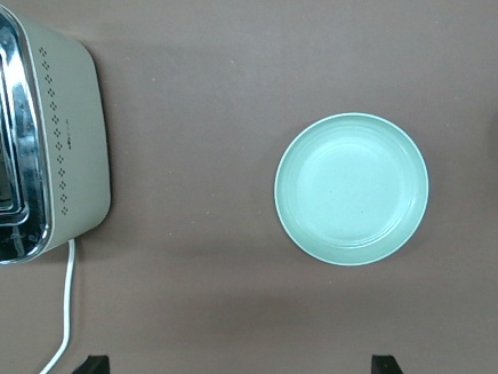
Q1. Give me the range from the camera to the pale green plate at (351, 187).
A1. In this image, the depth of the pale green plate at (351, 187) is roughly 59.0 cm.

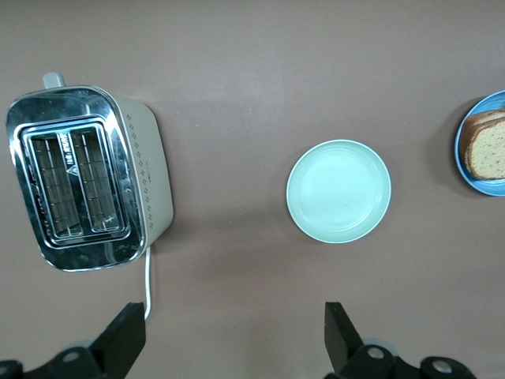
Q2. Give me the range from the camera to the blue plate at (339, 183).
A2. In this image, the depth of the blue plate at (339, 183) is roughly 59.2 cm.

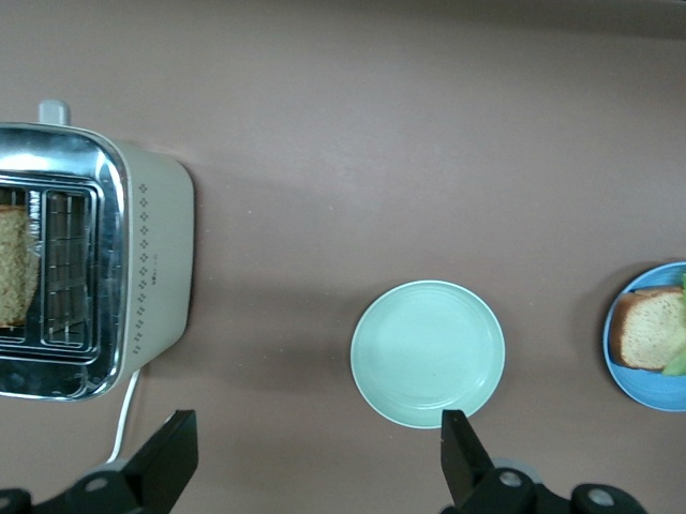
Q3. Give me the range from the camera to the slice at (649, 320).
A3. In this image, the depth of the slice at (649, 320) is roughly 51.8 cm.

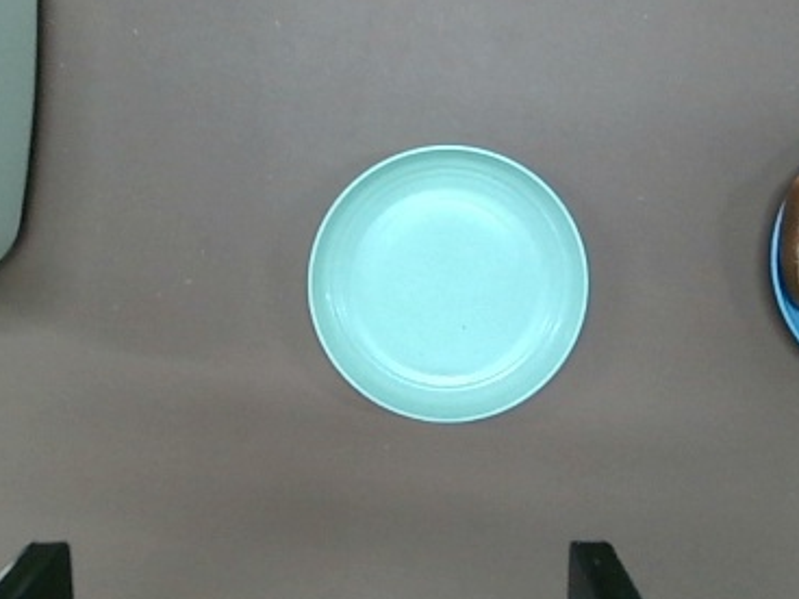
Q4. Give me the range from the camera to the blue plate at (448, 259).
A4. In this image, the depth of the blue plate at (448, 259) is roughly 61.9 cm.

